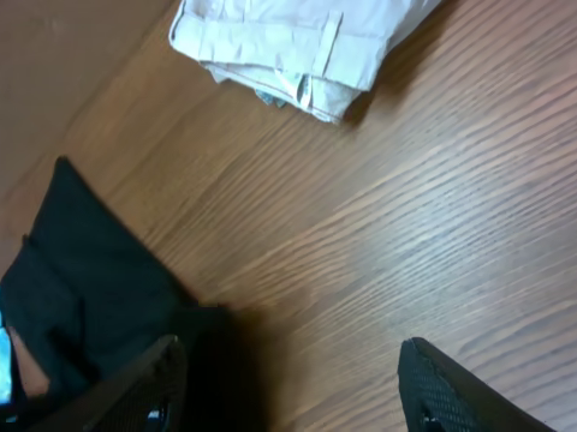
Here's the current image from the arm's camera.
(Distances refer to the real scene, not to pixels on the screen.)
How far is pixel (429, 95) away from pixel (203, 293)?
The distance of pixel (429, 95) from pixel (203, 293) is about 34.3 cm.

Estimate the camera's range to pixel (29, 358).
The range from the camera to pixel (29, 358) is 68.3 cm.

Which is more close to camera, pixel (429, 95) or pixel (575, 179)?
In this photo, of pixel (429, 95) and pixel (575, 179), the one closer to the camera is pixel (575, 179).

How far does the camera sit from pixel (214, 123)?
The estimated depth of pixel (214, 123) from the camera is 49.2 cm.

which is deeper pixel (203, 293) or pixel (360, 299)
Out of pixel (203, 293) and pixel (360, 299), the one further from the camera is pixel (203, 293).

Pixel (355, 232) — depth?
Pixel (355, 232) is at a depth of 39.5 cm.

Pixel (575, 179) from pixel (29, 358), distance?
Between pixel (575, 179) and pixel (29, 358), the distance is 82.9 cm.

